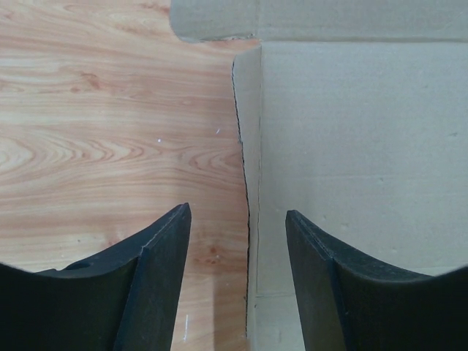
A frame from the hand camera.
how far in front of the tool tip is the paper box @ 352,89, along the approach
Around 0.074 metres.
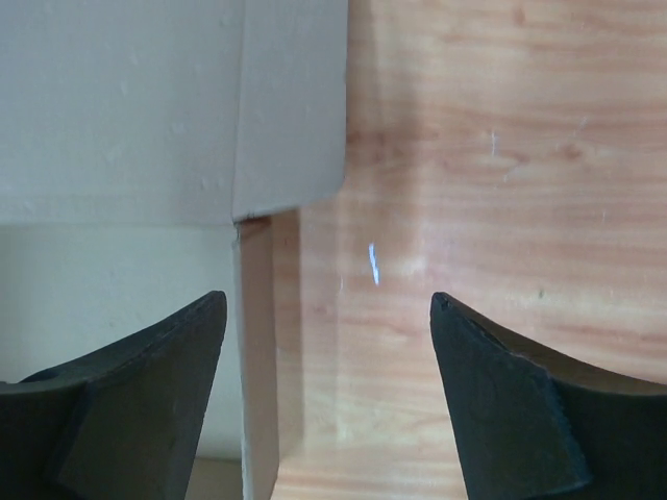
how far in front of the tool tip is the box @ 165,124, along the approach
Around 0.108 metres.
